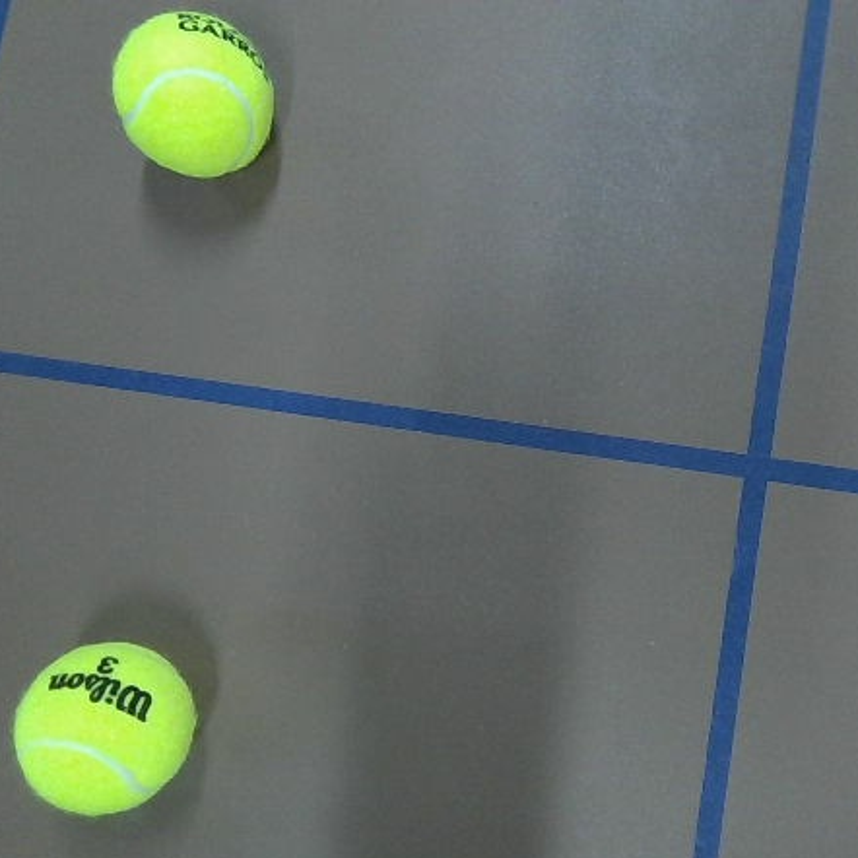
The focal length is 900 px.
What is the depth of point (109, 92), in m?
0.442
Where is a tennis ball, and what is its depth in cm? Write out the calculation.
Pixel: (105, 717)
Edges: (44, 670), (160, 786)
Size in the image = sqrt((160 - 44)**2 + (786 - 670)**2) = 164 px
Actual size ~ 6.6 cm
Depth = focal length * actual size / size in the image = 900 * 6.6 / 164 = 36.2 cm
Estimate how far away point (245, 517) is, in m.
0.413
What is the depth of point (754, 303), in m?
0.397
